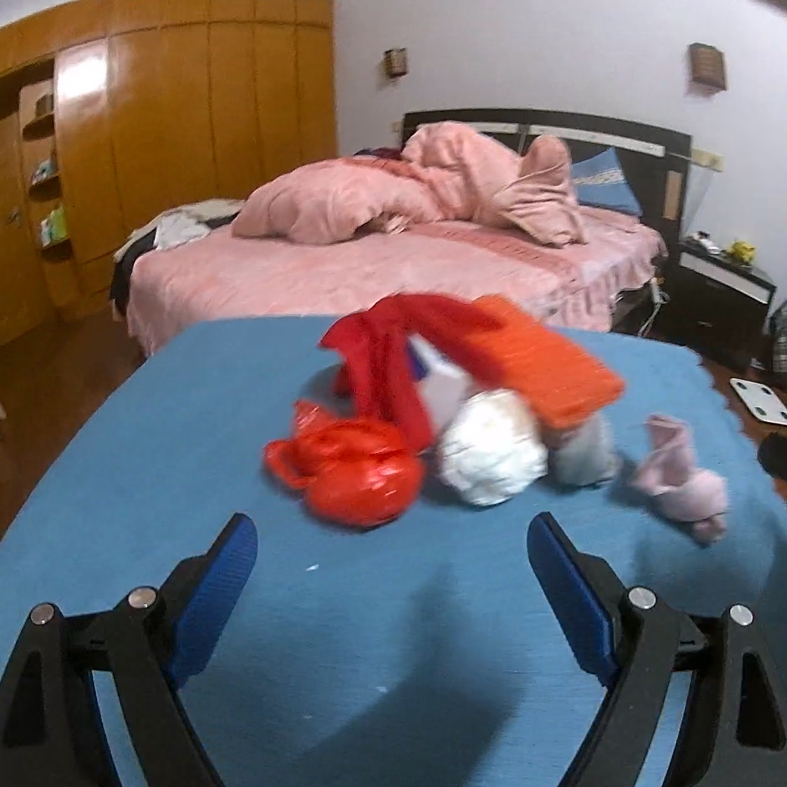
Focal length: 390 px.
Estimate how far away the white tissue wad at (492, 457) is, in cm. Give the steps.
Physical size ≈ 5.3 cm
Edges: (462, 405), (515, 495)
Size in the image = √((515 − 462)² + (495 − 405)²) = 104 px
Distance from the camera = focal length × physical size / size in the image = 390 × 5.3 / 104 = 19.9 cm
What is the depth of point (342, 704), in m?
0.125
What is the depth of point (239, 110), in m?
2.111
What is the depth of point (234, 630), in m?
0.150
